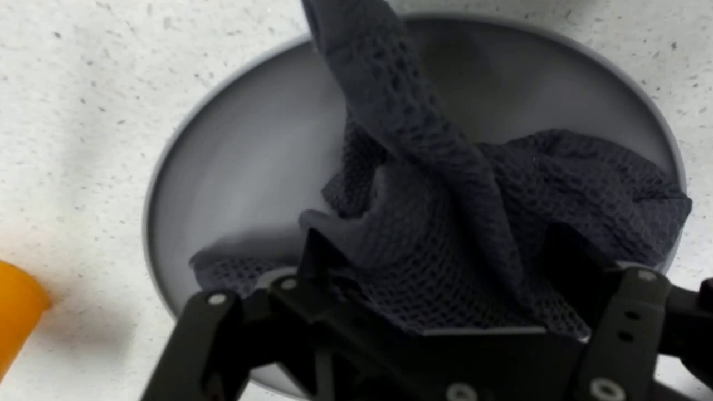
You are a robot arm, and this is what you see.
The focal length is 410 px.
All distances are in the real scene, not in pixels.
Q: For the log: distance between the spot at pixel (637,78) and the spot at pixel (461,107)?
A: around 7.3cm
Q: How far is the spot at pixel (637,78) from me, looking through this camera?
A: around 16.9cm
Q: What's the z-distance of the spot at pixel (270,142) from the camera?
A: around 17.8cm
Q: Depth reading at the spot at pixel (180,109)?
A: around 17.4cm
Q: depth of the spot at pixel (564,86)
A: around 16.1cm
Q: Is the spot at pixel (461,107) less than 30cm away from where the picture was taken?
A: yes
